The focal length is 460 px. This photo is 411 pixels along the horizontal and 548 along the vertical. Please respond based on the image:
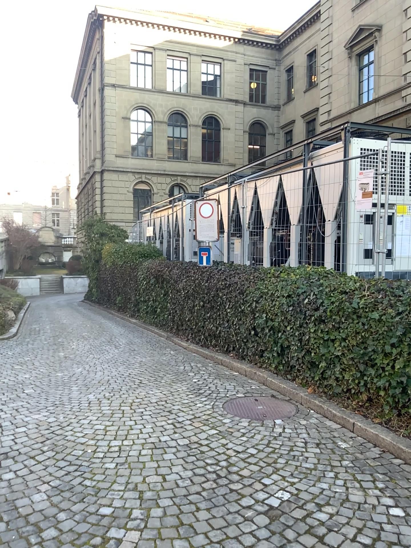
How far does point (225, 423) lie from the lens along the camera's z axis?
4070mm

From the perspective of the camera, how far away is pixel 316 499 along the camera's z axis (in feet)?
9.40

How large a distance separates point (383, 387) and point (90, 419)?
260 centimetres

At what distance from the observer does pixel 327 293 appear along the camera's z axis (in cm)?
478

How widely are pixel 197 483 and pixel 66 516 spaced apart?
845 mm

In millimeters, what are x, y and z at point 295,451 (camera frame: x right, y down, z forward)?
(692, 1401, 3500)

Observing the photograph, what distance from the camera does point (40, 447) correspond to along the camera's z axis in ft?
11.8

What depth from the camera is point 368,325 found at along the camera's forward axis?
13.7ft

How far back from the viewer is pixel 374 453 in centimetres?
343

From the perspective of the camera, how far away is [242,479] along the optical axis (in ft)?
10.2

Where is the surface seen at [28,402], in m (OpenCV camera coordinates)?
(-1.74, 1.33, 4.53)

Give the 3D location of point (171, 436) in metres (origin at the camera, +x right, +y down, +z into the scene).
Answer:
(-0.28, 1.40, 3.81)

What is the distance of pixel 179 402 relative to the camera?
4.63 metres

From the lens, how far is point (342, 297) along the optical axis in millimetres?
4551

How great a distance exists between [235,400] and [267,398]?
13.8 inches

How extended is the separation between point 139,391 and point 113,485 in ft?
6.25
